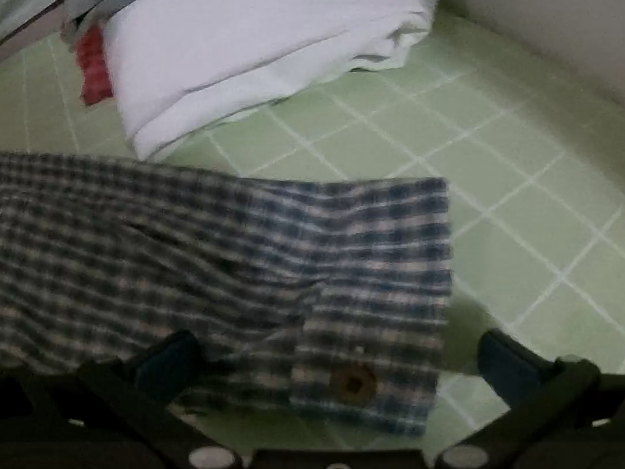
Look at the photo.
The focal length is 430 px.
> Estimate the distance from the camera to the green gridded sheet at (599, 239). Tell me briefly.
Depth: 18.2 centimeters.
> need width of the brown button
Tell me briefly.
Somewhere near 1.4 centimeters.
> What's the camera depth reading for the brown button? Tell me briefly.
I'd estimate 12.6 centimeters.
